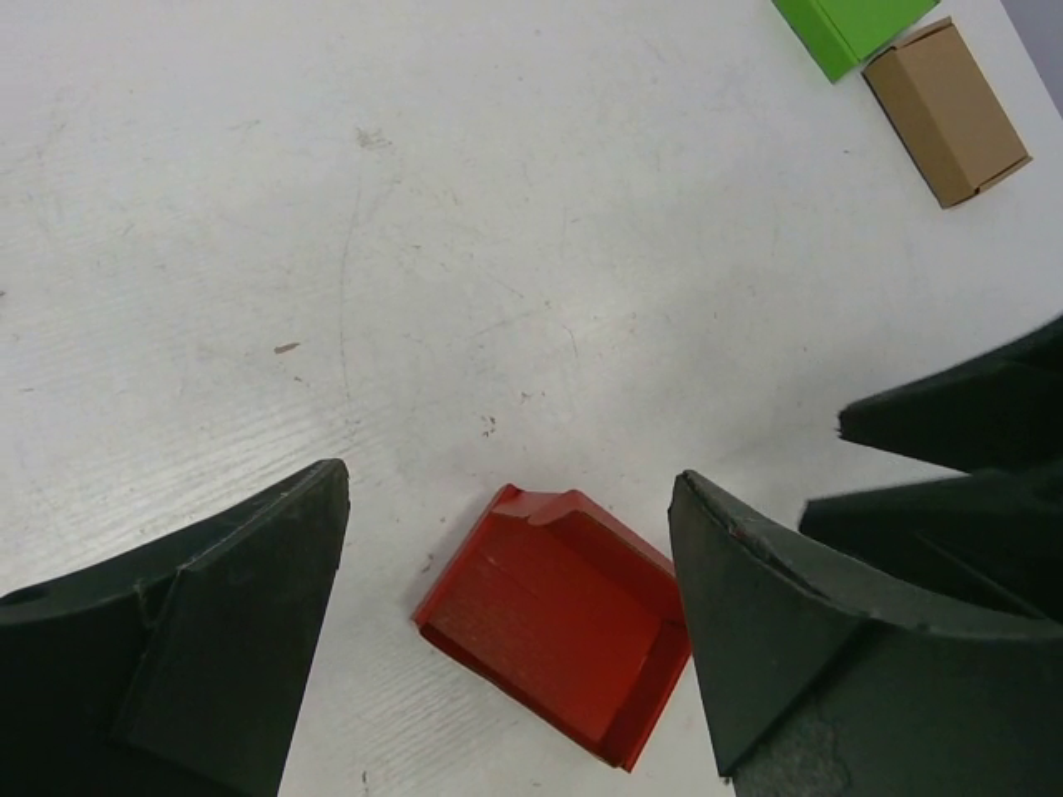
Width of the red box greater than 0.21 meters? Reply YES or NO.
NO
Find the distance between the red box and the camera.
About 0.347 meters.
